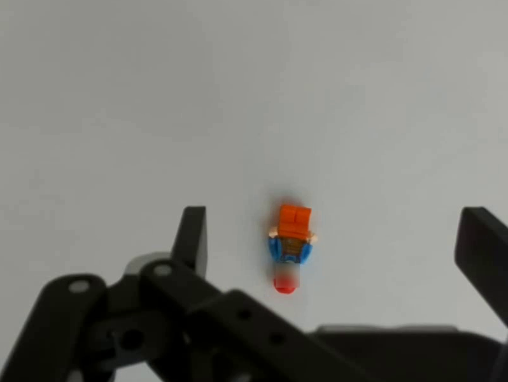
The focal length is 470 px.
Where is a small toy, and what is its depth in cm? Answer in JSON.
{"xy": [292, 238], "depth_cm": 23.8}
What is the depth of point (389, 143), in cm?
26.1
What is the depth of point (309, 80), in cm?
25.9
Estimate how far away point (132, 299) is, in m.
0.111
